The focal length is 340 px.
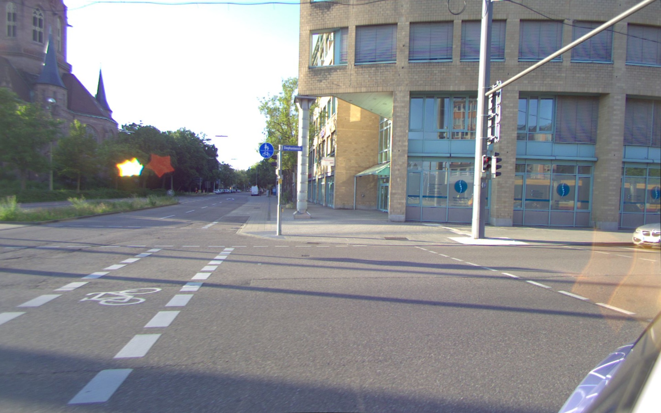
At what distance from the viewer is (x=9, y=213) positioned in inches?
537

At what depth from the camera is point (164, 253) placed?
819cm

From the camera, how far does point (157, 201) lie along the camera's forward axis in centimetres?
2929

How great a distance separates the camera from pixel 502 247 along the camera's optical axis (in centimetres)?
1122

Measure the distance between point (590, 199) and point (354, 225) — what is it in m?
13.0

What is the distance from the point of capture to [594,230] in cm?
1609

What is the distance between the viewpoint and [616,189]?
691 inches

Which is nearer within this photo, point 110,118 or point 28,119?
point 28,119

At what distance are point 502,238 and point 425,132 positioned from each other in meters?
10.7

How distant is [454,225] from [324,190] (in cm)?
2219

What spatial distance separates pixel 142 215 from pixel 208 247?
12385 millimetres

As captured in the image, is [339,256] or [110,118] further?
[110,118]

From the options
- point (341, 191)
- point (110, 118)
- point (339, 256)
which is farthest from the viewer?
point (110, 118)

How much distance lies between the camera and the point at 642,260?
9.25 m

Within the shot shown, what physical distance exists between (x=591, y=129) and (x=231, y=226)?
19321 millimetres

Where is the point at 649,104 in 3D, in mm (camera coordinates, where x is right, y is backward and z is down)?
(17333, -18299, -5081)

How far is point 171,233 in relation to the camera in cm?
1235

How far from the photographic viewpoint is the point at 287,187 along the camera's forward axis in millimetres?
48359

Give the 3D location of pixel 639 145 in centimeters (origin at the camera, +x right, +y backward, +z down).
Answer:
(1682, -1837, -297)

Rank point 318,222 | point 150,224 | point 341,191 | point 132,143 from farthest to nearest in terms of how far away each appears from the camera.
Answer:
1. point 132,143
2. point 341,191
3. point 318,222
4. point 150,224

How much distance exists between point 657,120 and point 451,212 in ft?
39.1

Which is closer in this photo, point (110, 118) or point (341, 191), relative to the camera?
point (341, 191)

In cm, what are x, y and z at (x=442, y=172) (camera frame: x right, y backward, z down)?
(639, -1874, -159)
